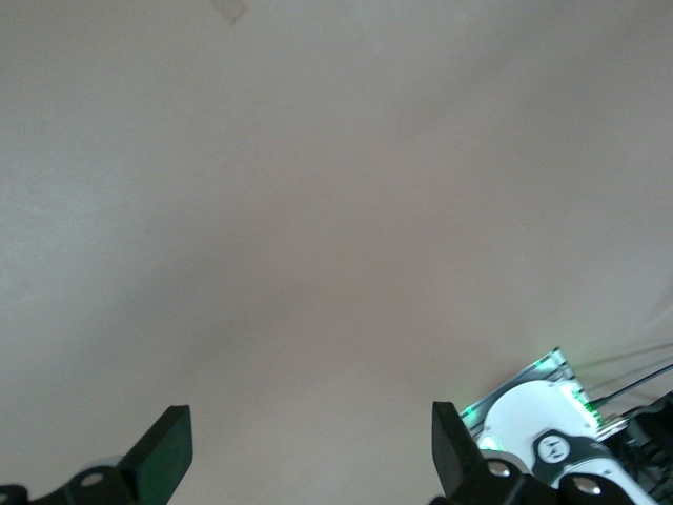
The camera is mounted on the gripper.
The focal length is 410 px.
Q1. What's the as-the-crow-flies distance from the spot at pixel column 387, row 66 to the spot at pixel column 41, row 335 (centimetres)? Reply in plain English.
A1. The estimated distance from the spot at pixel column 41, row 335 to the spot at pixel column 387, row 66 is 51 cm.

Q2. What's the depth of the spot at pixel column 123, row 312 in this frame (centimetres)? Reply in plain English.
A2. Along the camera's viewing axis, the spot at pixel column 123, row 312 is 49 cm out.

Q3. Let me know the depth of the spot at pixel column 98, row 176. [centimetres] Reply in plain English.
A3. From the viewpoint of this photo, the spot at pixel column 98, row 176 is 43 cm away.

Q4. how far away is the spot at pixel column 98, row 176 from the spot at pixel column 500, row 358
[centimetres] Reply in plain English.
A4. The spot at pixel column 500, row 358 and the spot at pixel column 98, row 176 sit about 60 cm from each other.

